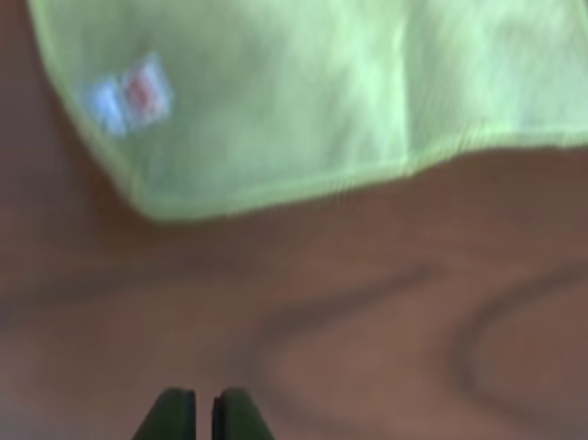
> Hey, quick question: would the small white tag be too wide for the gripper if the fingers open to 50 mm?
no
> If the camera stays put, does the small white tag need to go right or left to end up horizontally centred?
right
